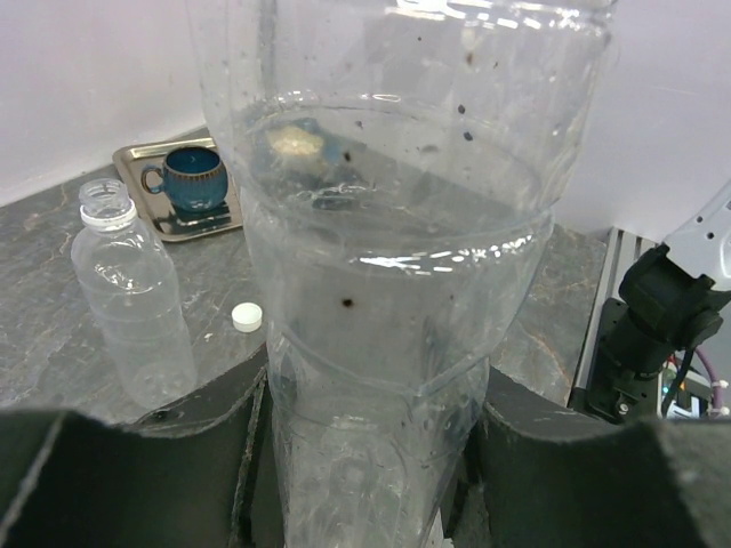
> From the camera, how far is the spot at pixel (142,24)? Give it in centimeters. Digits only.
65.7
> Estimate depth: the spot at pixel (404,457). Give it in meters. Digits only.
0.094
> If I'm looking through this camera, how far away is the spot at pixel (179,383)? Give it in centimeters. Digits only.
39.2
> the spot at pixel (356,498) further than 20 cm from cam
Nope
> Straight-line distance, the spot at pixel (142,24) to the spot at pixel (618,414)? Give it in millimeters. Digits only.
811
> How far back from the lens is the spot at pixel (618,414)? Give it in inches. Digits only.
17.8
